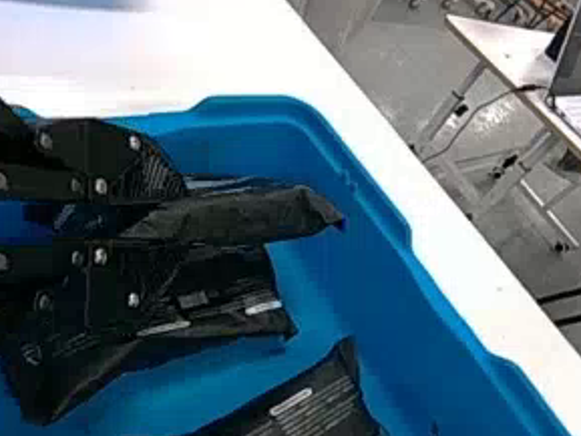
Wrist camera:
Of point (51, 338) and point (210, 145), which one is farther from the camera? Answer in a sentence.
Seen from the camera, of point (210, 145) and point (51, 338) the further one is point (210, 145).
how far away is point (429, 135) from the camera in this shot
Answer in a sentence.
The depth of point (429, 135) is 1.261 meters.
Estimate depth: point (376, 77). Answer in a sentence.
Point (376, 77) lies at roughly 2.259 meters from the camera.
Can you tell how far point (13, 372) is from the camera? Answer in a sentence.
From where the picture was taken, point (13, 372) is about 0.185 meters away.
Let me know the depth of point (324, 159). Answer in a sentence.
From the viewpoint of this photo, point (324, 159) is 0.275 meters away.
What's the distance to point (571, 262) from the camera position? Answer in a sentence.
Measured from the camera, point (571, 262) is 1.925 meters away.
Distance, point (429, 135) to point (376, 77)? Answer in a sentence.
In the real scene, point (429, 135) and point (376, 77) are separated by 1.114 meters, point to point.
